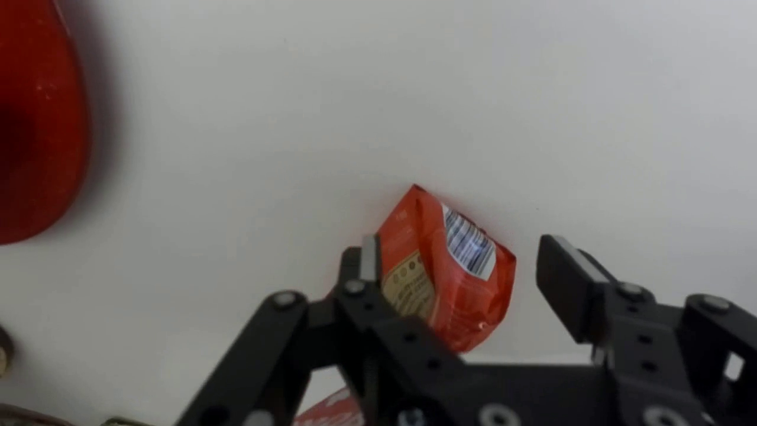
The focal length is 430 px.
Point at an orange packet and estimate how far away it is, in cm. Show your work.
Position in the image: (467, 296)
Edges: (380, 227), (505, 315)
Size in the image = sqrt((505 - 380)^2 + (315 - 227)^2) = 153 px
Physical size ≈ 7.6 cm
Distance = focal length * physical size / size in the image = 430 * 7.6 / 153 = 21.4 cm
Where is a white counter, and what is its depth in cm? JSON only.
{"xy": [236, 178], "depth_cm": 25.0}
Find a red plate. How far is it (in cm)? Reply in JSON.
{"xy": [35, 130], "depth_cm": 24.2}
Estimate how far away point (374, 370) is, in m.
0.105
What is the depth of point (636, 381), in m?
0.081
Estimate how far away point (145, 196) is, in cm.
26.7
